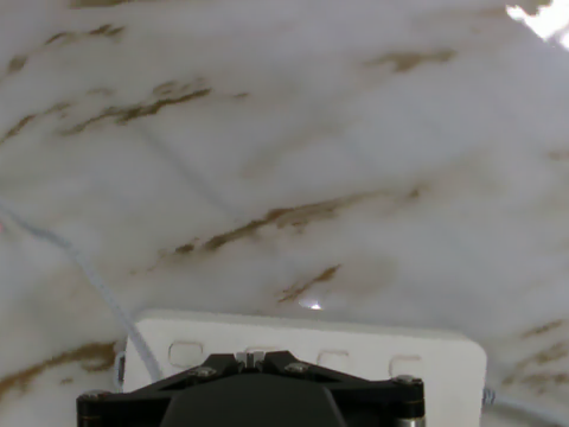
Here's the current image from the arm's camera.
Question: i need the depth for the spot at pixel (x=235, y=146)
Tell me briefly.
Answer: Maybe 320 mm.

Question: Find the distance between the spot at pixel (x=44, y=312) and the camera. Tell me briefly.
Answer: 310 mm.

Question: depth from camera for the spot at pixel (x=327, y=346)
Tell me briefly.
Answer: 307 mm.

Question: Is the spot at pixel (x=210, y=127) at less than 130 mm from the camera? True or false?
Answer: False

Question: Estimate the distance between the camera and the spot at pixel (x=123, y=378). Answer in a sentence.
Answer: It's 299 mm away.

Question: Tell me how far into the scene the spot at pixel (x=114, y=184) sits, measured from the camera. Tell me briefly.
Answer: Roughly 312 mm from the viewpoint.

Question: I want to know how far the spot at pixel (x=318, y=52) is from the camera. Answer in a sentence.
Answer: Its depth is about 324 mm.

